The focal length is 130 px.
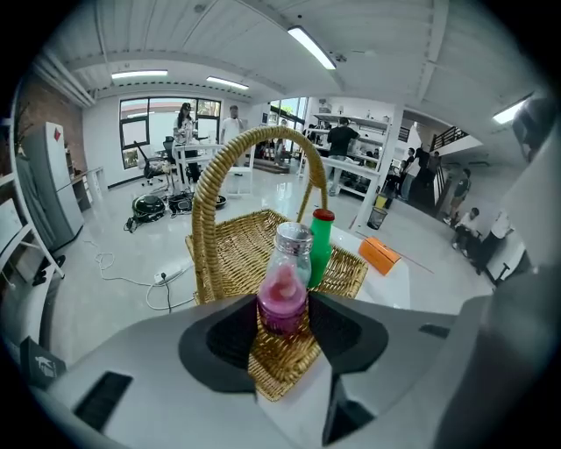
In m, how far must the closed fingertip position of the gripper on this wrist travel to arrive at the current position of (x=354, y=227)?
1.403

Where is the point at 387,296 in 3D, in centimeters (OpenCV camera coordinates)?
(34.9, 22.9, 34.2)

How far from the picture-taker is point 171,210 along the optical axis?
1.373 meters

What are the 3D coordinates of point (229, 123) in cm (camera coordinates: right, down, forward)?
(-119.4, -234.8, 237.6)

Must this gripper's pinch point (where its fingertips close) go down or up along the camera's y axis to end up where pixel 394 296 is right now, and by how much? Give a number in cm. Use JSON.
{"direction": "down", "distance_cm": 18.2}

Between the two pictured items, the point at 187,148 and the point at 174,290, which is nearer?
the point at 174,290

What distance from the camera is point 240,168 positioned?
183.7cm

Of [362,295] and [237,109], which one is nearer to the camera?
[362,295]

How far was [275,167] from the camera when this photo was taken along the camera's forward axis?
13.832 feet

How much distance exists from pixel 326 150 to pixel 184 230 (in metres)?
3.595

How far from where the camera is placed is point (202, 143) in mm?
1567

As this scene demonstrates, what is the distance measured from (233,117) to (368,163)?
12.747 ft

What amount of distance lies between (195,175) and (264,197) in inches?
63.13

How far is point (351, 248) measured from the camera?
0.539 meters

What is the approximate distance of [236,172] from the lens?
1.665 metres

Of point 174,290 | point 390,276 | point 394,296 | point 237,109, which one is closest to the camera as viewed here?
point 394,296

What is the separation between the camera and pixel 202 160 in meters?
1.662

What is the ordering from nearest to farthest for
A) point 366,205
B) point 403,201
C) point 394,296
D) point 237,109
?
point 394,296 < point 366,205 < point 237,109 < point 403,201

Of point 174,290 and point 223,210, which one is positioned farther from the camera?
point 223,210

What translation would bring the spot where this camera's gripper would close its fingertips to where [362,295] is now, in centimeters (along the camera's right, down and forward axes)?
(24.1, 15.6, 24.2)

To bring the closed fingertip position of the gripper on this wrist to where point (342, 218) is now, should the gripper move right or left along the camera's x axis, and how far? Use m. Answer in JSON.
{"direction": "right", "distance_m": 0.859}

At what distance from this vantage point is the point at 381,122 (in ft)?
6.137

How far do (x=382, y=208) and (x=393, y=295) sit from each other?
314.7cm

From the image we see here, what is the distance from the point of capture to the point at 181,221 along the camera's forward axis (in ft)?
4.075

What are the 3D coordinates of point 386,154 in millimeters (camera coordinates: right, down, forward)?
(2454, -1749, 2430)

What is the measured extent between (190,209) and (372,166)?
4.611m

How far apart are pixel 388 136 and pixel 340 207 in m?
2.310
